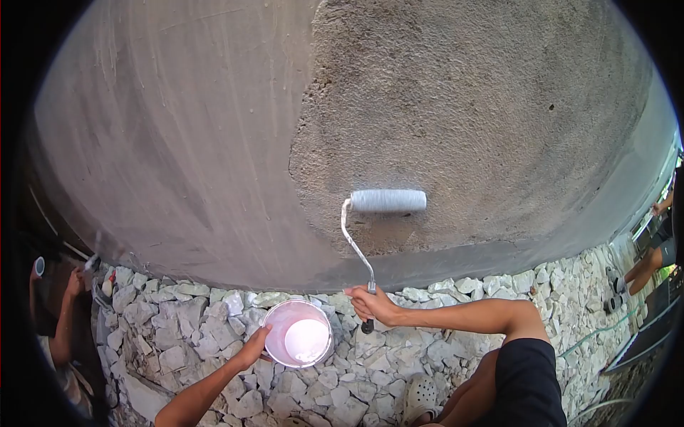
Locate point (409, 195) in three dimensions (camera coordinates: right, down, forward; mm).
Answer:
(83, -31, 320)

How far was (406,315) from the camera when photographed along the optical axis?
37.3 cm

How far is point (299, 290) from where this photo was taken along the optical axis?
656mm

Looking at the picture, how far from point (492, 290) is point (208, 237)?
927mm

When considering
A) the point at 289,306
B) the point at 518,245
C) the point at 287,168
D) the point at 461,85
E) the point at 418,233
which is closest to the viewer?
the point at 461,85

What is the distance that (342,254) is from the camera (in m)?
0.48

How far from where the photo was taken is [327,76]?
0.20 m

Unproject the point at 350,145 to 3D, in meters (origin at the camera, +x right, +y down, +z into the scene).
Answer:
(-0.004, -0.089, 0.268)

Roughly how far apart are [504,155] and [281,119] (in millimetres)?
335

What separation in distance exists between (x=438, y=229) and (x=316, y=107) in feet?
1.13

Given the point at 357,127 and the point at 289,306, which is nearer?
the point at 357,127

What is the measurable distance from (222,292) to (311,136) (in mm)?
655

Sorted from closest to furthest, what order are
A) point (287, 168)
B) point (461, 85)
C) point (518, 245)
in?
point (461, 85), point (287, 168), point (518, 245)

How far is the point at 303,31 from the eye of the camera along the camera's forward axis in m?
0.15

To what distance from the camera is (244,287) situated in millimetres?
627

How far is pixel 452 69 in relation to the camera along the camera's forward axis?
18.6 cm

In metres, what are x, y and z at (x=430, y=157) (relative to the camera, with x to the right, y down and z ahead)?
(0.109, -0.083, 0.291)

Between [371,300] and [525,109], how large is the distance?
40.8cm

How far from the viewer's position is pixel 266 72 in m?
0.18

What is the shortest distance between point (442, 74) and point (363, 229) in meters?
0.30

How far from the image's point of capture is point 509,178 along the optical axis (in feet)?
1.08

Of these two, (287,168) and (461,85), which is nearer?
(461,85)
